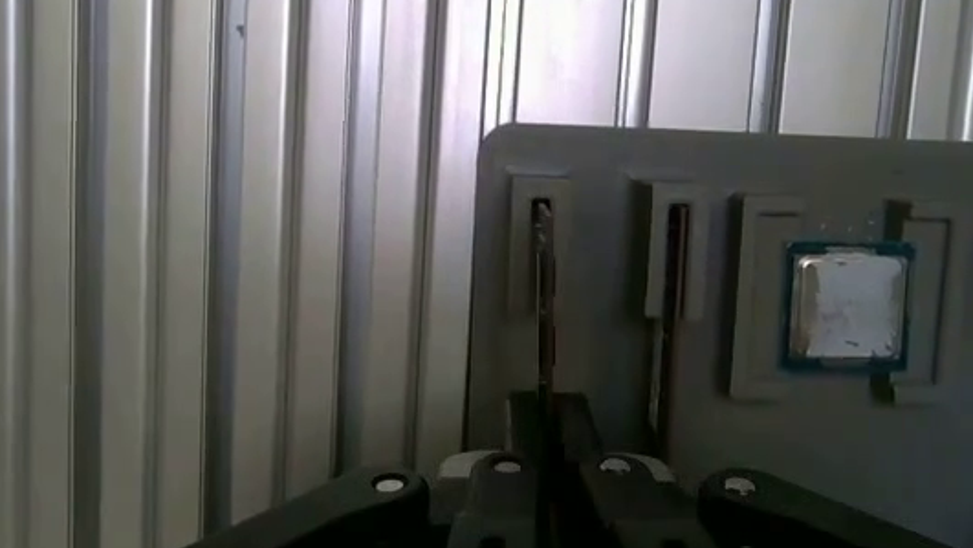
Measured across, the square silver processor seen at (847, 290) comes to 0.032 m.
